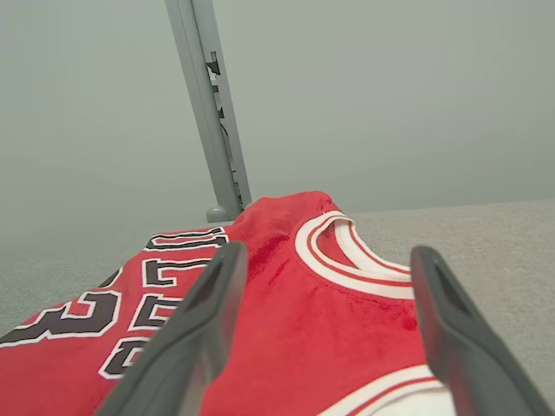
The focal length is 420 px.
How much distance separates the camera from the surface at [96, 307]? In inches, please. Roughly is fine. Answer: 11 inches
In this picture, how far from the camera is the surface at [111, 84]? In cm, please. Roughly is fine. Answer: 73 centimetres
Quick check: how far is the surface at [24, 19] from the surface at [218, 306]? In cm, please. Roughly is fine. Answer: 78 centimetres
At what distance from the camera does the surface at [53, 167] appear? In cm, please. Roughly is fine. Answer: 82 centimetres
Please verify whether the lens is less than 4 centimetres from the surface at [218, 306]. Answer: No
